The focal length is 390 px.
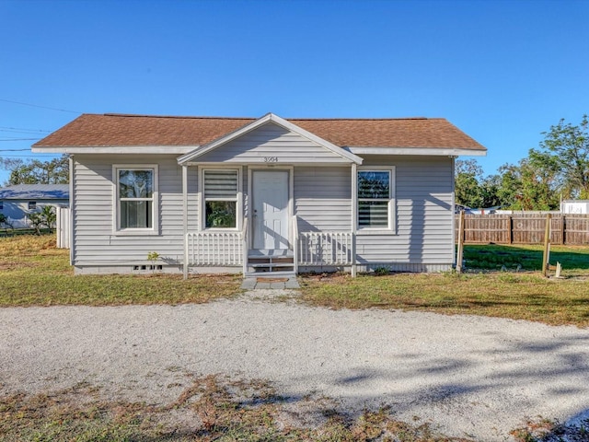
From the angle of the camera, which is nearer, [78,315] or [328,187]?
[78,315]

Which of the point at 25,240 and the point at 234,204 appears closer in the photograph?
the point at 234,204

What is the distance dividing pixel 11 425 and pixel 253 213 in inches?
281

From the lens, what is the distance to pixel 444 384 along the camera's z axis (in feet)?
10.4

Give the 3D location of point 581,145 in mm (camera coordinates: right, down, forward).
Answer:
(25943, -6788, 35094)

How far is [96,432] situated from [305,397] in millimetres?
1423

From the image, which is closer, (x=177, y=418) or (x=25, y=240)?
(x=177, y=418)

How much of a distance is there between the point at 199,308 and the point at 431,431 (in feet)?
13.1

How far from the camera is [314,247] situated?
9.09 metres

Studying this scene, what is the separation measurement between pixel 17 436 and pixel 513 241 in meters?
20.2

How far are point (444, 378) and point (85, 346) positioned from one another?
3.59 m

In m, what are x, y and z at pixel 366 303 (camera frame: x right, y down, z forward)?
(1.13, 1.28, 6.04)

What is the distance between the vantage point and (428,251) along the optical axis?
31.5 ft

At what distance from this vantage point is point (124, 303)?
6.07 m

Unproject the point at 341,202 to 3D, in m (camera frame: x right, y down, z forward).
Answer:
(1.16, -0.46, 9.50)

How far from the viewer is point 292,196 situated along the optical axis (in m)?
9.39

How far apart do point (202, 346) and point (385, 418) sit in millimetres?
2180

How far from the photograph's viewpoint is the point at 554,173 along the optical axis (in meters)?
36.4

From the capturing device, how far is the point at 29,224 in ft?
99.0

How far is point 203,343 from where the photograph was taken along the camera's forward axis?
13.9 ft

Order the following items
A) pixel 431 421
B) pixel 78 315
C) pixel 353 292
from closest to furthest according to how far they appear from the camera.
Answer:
1. pixel 431 421
2. pixel 78 315
3. pixel 353 292

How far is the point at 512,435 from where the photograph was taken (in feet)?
8.09

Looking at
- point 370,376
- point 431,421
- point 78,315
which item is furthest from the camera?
point 78,315
